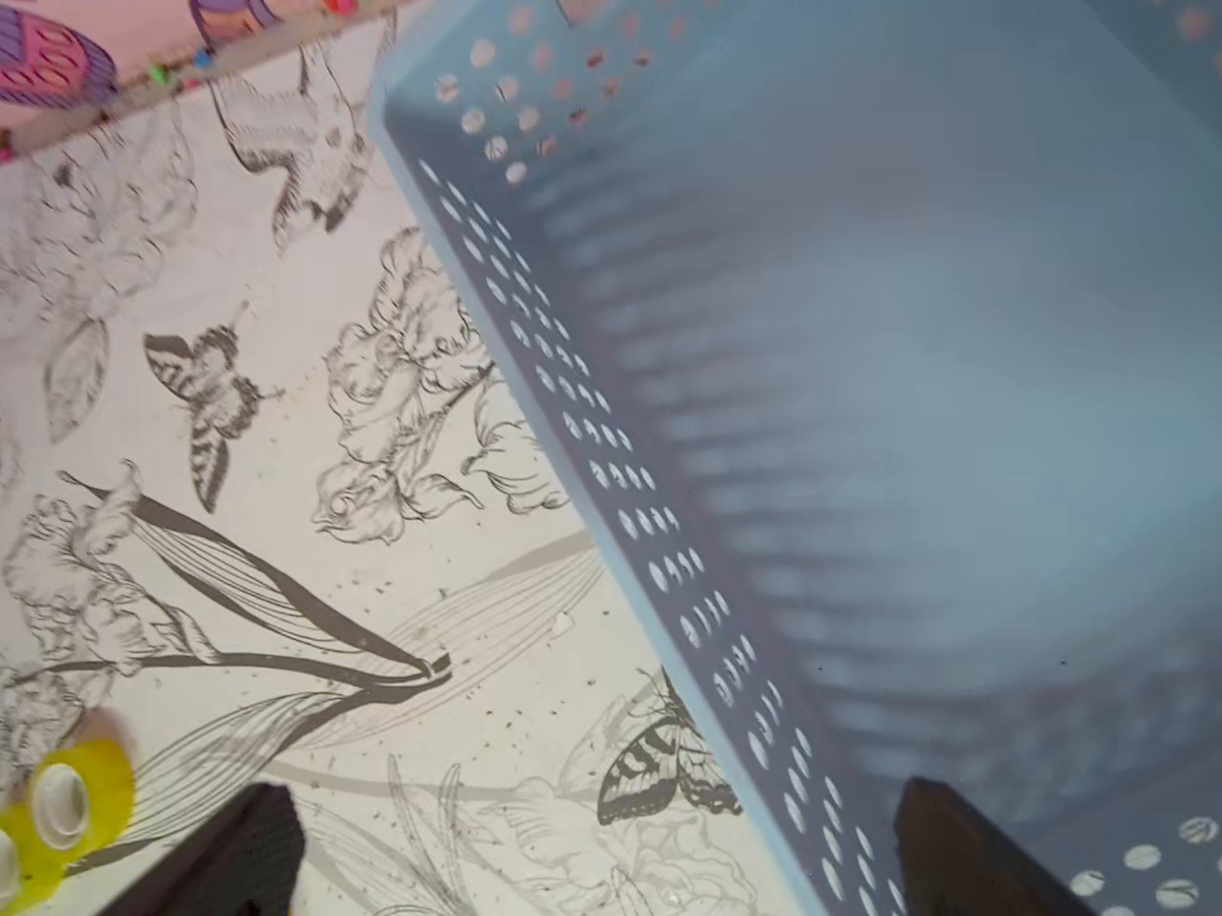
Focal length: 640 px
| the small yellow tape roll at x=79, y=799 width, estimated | 5.2 cm. |
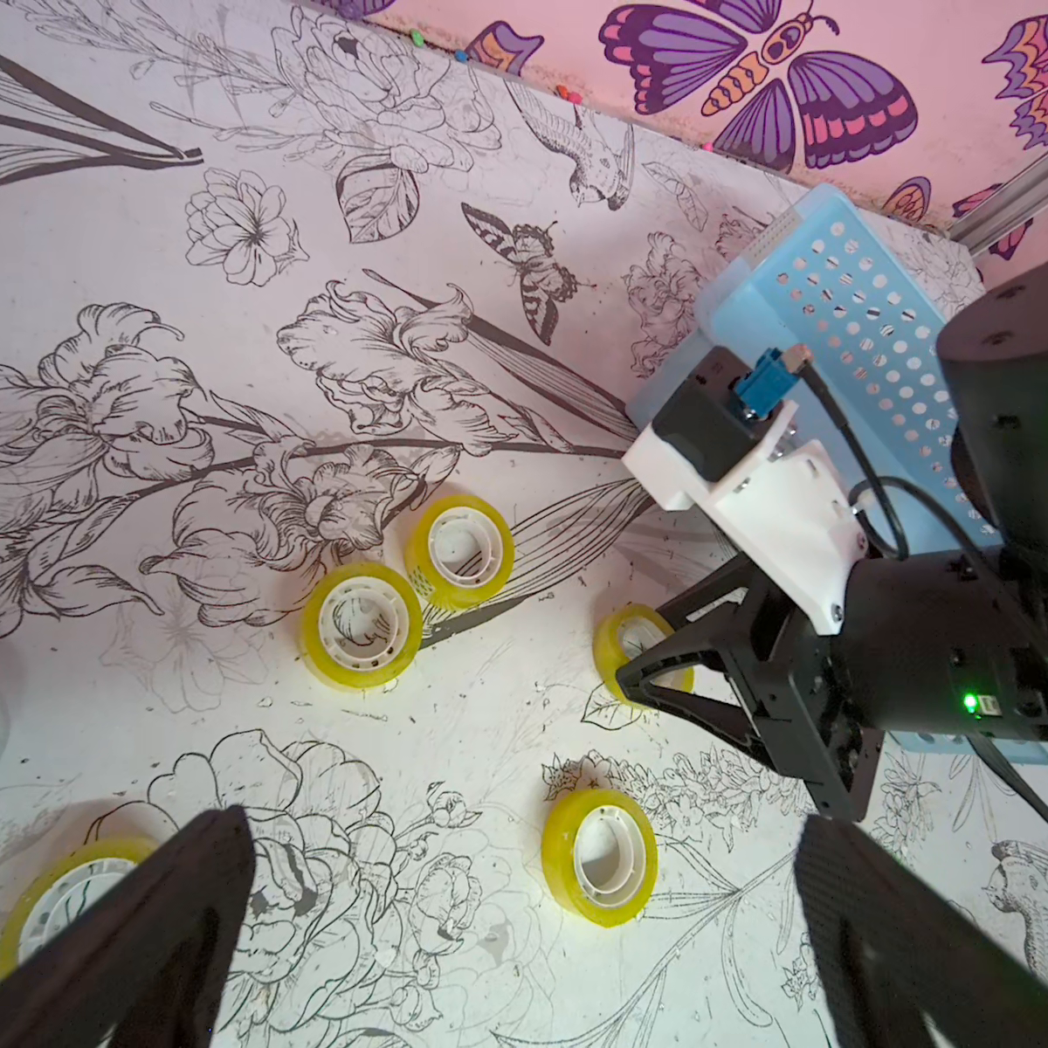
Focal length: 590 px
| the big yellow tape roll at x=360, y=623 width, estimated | 4.6 cm. |
